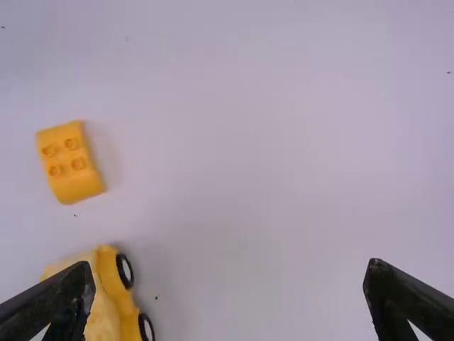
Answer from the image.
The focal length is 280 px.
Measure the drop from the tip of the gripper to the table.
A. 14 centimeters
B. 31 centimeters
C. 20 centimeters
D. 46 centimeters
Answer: A.
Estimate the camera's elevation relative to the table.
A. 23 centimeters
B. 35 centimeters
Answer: A.
